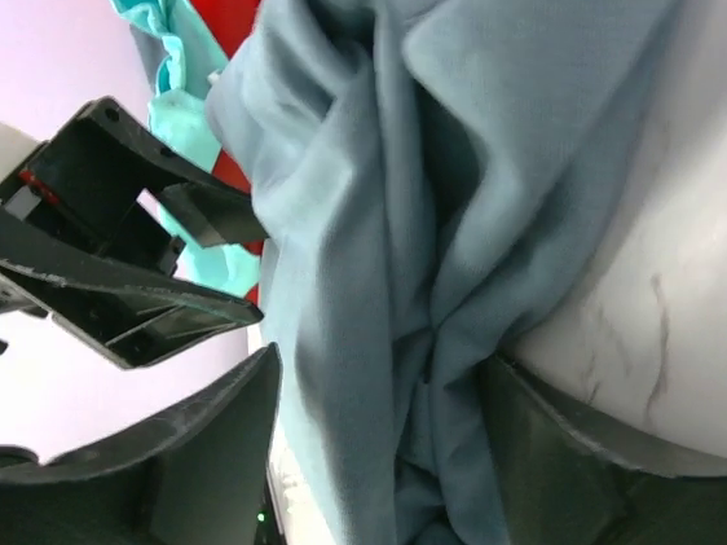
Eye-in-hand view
The cloth at <179, 49>, left or right of the fingertips, and how much in cm? Tell me briefly. Answer: 17.1 cm to the left, more or less.
Distance from the jaw tips to the cloth at <179, 49> along the approach axis in cm? Tell me briefly. Answer: It's 34.8 cm.
